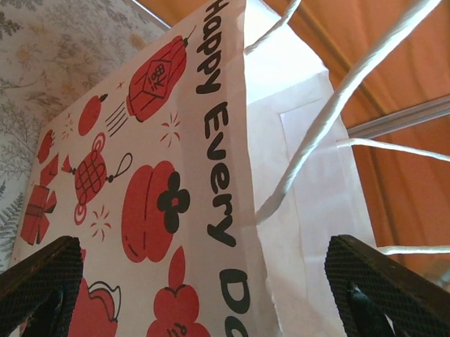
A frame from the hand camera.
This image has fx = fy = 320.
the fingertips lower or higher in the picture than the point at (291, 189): lower
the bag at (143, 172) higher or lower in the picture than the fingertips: higher
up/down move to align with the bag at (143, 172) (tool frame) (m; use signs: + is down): 0.021
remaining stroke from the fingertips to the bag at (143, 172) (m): 0.077
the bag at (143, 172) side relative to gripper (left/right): left
